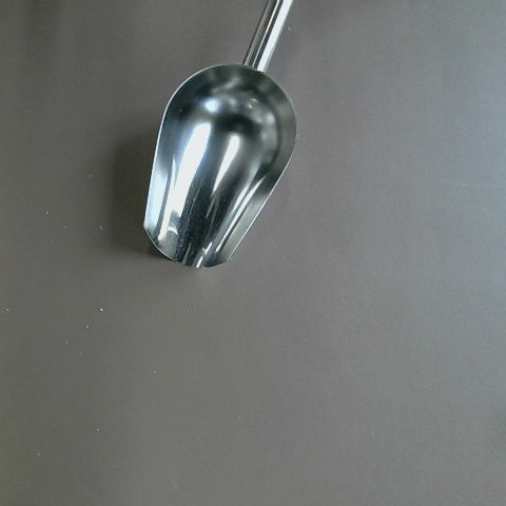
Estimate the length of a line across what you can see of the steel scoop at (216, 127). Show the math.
True span ~ 9.6 cm
Opposite edges: (163, 117), (293, 143)
Span in the image = sqrt((293 - 163)**2 + (143 - 117)**2) = 133 px
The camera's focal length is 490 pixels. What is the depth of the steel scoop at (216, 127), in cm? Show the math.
Depth = focal length * true span / span in the image = 490 * 9.6 / 133 = 35.4 cm
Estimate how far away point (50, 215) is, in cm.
38.1
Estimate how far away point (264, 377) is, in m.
0.364
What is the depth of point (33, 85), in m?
0.397
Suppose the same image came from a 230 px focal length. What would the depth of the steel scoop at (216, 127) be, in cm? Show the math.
Depth = focal length * true span / span in the image = 230 * 9.6 / 133 = 16.6 cm
